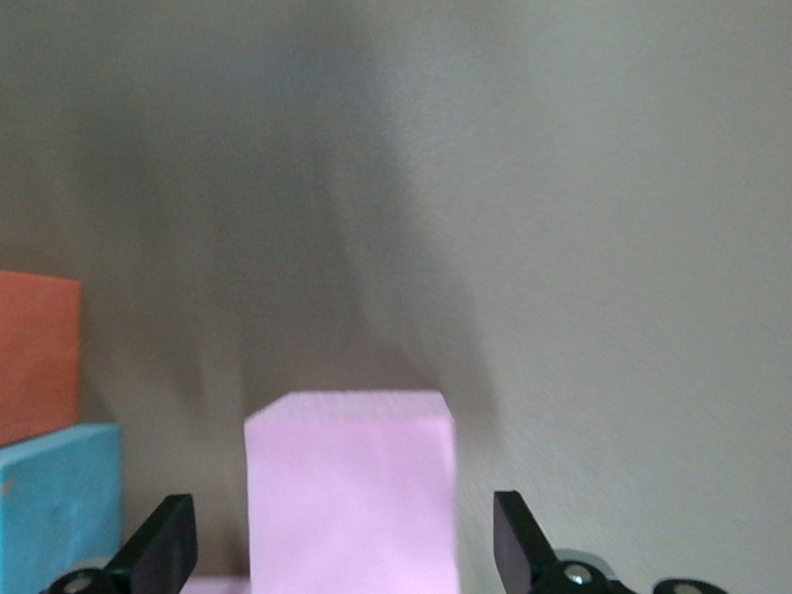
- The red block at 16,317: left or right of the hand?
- Left.
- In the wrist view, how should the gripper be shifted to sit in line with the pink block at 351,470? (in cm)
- Right 0.3 cm, then up 1.9 cm.
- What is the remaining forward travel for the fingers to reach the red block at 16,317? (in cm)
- 1.9 cm.
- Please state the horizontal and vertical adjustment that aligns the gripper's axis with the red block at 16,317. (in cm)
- Left 11.5 cm, then up 5.8 cm.
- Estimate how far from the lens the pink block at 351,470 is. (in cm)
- 14.2 cm.
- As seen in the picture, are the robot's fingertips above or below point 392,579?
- Above.
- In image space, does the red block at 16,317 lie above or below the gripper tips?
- Above.
